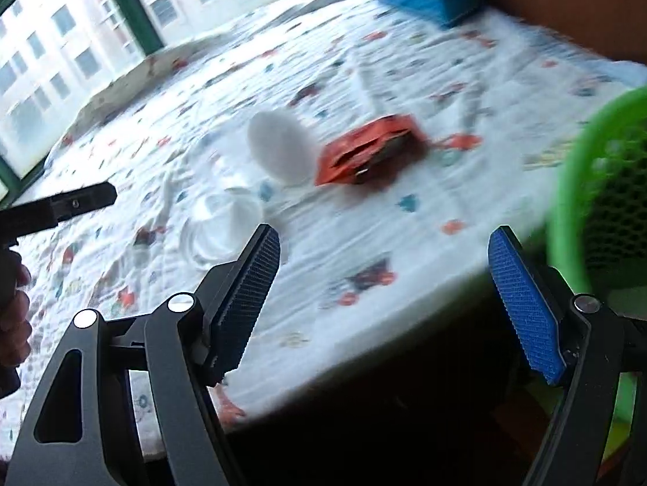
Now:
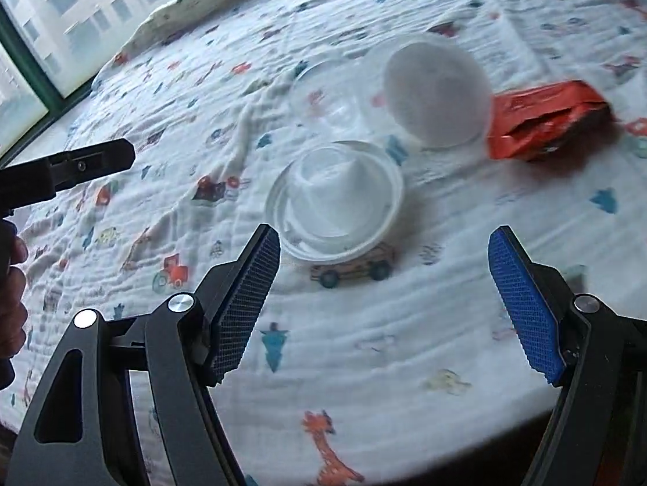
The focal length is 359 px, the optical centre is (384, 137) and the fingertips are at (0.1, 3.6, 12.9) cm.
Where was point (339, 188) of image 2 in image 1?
[225, 222]
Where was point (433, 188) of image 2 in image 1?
[289, 213]
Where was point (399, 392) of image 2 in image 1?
[265, 351]
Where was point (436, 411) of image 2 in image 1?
[287, 360]
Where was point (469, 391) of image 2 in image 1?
[308, 344]
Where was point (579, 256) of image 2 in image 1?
[385, 246]
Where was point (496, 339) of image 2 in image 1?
[324, 308]
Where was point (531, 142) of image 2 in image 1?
[345, 169]
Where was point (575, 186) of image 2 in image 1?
[386, 196]
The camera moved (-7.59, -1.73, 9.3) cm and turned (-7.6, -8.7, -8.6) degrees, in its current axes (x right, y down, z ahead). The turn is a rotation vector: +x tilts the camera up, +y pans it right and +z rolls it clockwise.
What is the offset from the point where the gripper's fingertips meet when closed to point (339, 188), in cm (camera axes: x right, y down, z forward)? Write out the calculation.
In image 1: (225, 222)
Lens distortion: too large to triangulate
Depth ~ 24.4 cm
Right of the camera = (x - centre x) * depth / focal length = (339 - 384) * 24.4 / 359 = -3.1 cm
Down from the camera = (y - centre y) * depth / focal length = (188 - 137) * 24.4 / 359 = 3.5 cm
Offset = (right, down, depth) - fingertips = (-3.1, 3.5, 24.4) - (0.1, 3.6, 12.9) = (-3.2, -0.1, 11.5) cm
Is that point where the fingertips would close? no
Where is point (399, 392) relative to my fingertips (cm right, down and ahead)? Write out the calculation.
In image 1: (265, 351)
Lens distortion: significant, but it mostly cancels in the depth
Without the rotation = (265, 351) rotated by (7.6, 8.7, 8.6) degrees = (304, 270)
Disparity in y = 270 - 392 = -122 px
Pixels from centre = 270 - 137 = 133 px
Depth = (focal length * move down - pixels from centre * move ahead) / disparity = (359 * (-1.73) - 133 * 9.3) / (-122) = (-621.07 - 1236.9) / (-122) = -1857.97 / (-122) = 15.2 cm
Right of the camera ~ 0.8 cm
Down from the camera ~ 13.2 cm
Offset = (right, down, depth) - fingertips = (0.8, 13.2, 15.2) - (0.1, 3.6, 12.9) = (0.7, 9.6, 2.3) cm
Is that point where the fingertips would close? no
